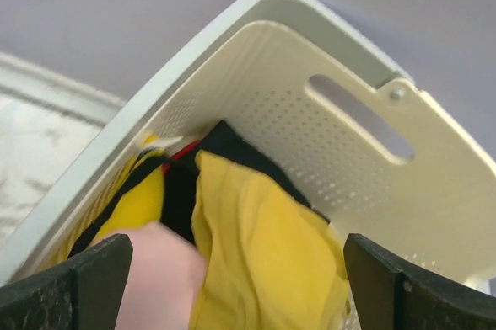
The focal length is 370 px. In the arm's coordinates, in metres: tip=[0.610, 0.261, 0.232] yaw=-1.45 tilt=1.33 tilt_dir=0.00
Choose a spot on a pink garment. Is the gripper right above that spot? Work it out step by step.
Pink garment: pixel (145, 311)
Spot straight below the gripper: (183, 274)
Offset right in the picture: about -0.019 m
Offset up in the picture: about -0.021 m
Picture right, in the arm's axes = (cos(yaw), sin(yaw)) = (cos(-1.45), sin(-1.45)) = (0.121, -0.993)
Picture up, in the arm's axes = (-sin(yaw), cos(yaw)) = (0.993, 0.121)
Move = offset right * picture right + offset up * picture up = -0.019 * (0.121, -0.993) + (-0.021) * (0.993, 0.121) = (-0.023, 0.016) m
Goal = tip + move = (0.610, 0.261) + (-0.023, 0.016) = (0.587, 0.277) m
Distance to move = sqrt((-0.023)^2 + 0.016^2) = 0.028 m
Lined up (within 0.02 m)? 0.028 >= 0.02, so no
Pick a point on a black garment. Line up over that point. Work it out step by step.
Black garment: pixel (183, 193)
Spot straight below the gripper: (183, 274)
Offset right in the picture: about 0.002 m
Offset up in the picture: about 0.059 m
Picture right, in the arm's axes = (cos(yaw), sin(yaw)) = (cos(-1.45), sin(-1.45)) = (0.121, -0.993)
Picture up, in the arm's axes = (-sin(yaw), cos(yaw)) = (0.993, 0.121)
Move = offset right * picture right + offset up * picture up = 0.002 * (0.121, -0.993) + 0.059 * (0.993, 0.121) = (0.059, 0.005) m
Goal = tip + move = (0.610, 0.261) + (0.059, 0.005) = (0.669, 0.266) m
Distance to move = sqrt(0.059^2 + 0.005^2) = 0.059 m
Lined up before the move (within 0.02 m)? 0.059 >= 0.02, so no
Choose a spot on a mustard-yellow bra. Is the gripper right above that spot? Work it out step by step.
Mustard-yellow bra: pixel (263, 268)
Spot straight below the gripper: (183, 274)
Offset right in the picture: about 0.047 m
Offset up in the picture: about 0.006 m
Picture right, in the arm's axes = (cos(yaw), sin(yaw)) = (cos(-1.45), sin(-1.45)) = (0.121, -0.993)
Picture up, in the arm's axes = (-sin(yaw), cos(yaw)) = (0.993, 0.121)
Move = offset right * picture right + offset up * picture up = 0.047 * (0.121, -0.993) + 0.006 * (0.993, 0.121) = (0.012, -0.046) m
Goal = tip + move = (0.610, 0.261) + (0.012, -0.046) = (0.622, 0.215) m
Distance to move = sqrt(0.012^2 + (-0.046)^2) = 0.048 m
Lined up (within 0.02 m)? 0.048 >= 0.02, so no
